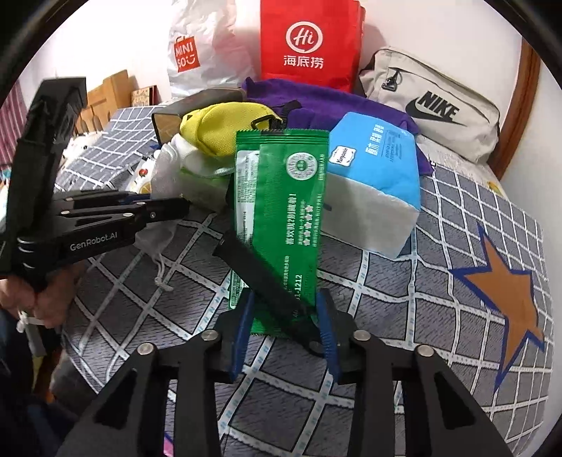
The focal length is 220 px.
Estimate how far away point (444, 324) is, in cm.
10.8
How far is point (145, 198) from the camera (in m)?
0.15
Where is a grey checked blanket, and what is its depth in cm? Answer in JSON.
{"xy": [285, 406], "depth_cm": 8.9}
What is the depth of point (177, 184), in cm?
15.9
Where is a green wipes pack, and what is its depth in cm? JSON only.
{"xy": [280, 173], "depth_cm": 10.2}
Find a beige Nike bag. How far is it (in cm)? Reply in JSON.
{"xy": [449, 113], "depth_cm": 29.2}
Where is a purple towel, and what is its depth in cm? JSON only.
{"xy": [325, 105], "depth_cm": 37.6}
